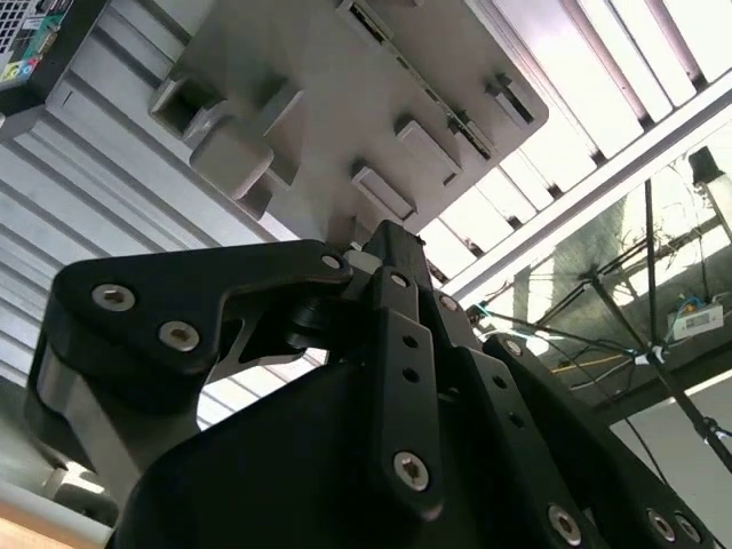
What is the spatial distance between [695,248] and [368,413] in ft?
5.208

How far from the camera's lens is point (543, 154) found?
13.78 inches

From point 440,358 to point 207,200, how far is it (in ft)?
1.011

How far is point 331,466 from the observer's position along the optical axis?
0.226 feet

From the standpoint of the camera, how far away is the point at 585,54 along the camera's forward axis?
31.1 cm

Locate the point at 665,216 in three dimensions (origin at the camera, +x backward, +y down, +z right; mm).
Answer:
(-1267, -153, 850)

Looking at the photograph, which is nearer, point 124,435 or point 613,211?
point 124,435

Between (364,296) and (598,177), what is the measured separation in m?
0.313

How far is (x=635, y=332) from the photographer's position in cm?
115.7

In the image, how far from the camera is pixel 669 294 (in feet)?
4.592

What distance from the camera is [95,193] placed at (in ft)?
1.210

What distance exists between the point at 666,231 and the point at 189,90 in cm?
139.6

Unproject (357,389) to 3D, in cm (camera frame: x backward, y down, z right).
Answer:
(-8.6, 2.2, -0.1)

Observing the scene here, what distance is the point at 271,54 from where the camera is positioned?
0.308 meters

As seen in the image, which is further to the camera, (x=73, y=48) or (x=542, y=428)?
(x=73, y=48)

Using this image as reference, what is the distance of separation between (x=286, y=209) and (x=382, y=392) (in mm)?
306

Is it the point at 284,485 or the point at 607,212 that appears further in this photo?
the point at 607,212

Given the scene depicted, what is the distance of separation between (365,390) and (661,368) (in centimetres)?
117.7

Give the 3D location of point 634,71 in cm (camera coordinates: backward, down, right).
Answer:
(-31.7, -14.1, 19.1)

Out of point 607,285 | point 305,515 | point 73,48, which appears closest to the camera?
point 305,515

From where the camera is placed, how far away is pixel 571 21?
30.1 centimetres

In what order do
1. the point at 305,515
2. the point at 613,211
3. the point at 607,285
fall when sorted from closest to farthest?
the point at 305,515
the point at 613,211
the point at 607,285

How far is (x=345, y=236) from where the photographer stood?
0.380 m
